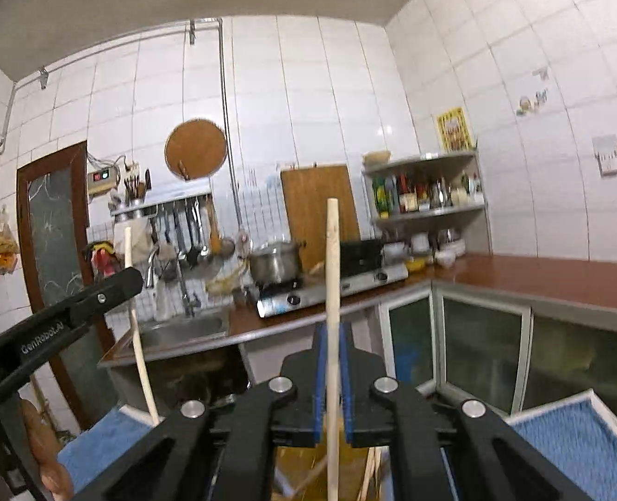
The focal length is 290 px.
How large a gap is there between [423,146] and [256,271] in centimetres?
150.2

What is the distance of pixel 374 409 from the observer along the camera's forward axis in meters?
0.070

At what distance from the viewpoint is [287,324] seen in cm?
104.4

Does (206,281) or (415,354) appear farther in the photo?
(206,281)

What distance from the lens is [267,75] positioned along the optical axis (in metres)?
1.579

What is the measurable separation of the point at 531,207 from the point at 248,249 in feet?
5.063

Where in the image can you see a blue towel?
[585, 451]

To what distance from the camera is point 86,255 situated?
121.8cm

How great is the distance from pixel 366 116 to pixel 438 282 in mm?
1243

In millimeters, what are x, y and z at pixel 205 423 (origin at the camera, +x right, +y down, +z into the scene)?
(-29, 46, 63)

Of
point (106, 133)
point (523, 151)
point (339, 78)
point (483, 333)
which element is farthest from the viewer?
point (339, 78)

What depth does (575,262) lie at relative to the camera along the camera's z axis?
0.885m

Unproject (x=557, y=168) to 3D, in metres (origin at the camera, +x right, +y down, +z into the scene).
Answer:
(1.190, -0.413, 0.942)

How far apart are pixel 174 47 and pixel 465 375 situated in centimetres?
258.3

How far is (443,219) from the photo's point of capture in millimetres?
1804

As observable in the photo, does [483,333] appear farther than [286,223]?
No

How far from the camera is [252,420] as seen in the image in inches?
2.49

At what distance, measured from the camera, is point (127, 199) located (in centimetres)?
130.2
